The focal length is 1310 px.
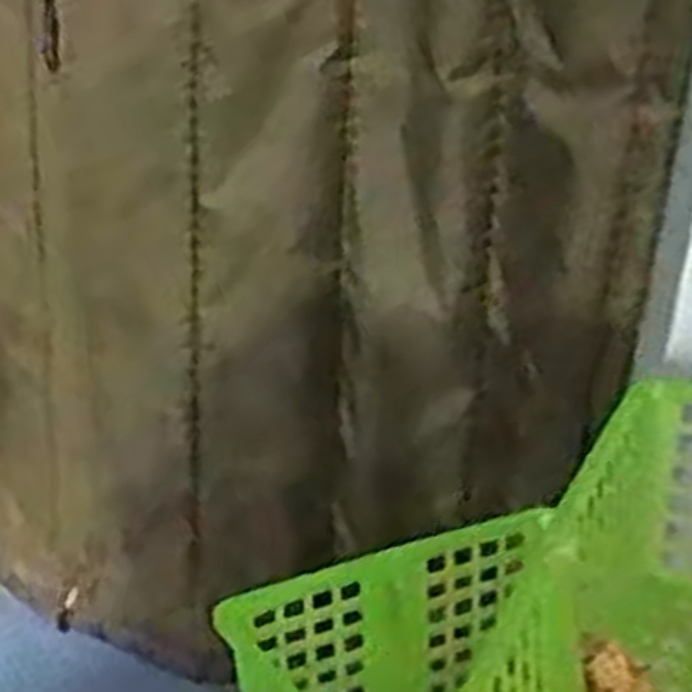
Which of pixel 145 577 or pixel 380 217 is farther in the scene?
pixel 145 577

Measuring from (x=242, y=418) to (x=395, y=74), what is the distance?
14.35 inches

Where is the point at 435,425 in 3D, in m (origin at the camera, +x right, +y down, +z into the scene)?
(0.082, 0.075, 1.232)

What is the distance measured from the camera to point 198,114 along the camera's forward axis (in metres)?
1.21

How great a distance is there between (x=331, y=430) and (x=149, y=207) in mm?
275

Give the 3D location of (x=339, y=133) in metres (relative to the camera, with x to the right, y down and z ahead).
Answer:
(-0.008, -0.183, 1.180)

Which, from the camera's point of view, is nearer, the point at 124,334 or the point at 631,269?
the point at 631,269

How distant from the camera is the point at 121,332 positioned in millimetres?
1303

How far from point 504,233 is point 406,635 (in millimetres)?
516

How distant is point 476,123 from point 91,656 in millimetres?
743

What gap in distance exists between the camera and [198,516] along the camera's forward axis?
1325 millimetres

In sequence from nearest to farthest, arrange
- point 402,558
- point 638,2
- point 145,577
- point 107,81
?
point 402,558 → point 638,2 → point 107,81 → point 145,577

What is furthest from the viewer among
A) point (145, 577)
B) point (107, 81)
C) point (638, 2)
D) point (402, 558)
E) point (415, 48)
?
point (145, 577)

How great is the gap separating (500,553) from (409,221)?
0.50 m

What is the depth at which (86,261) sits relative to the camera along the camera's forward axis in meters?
1.29

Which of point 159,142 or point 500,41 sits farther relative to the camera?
point 159,142

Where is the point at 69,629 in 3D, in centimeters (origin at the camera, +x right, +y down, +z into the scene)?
(-31.8, 32.6, 146.5)

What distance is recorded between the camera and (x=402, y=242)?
3.921 ft

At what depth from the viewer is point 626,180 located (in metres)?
1.07

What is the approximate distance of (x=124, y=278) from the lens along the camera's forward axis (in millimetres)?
1282

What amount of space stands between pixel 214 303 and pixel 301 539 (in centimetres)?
25.1

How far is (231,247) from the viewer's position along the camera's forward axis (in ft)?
4.08

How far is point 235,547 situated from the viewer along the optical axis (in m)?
1.32
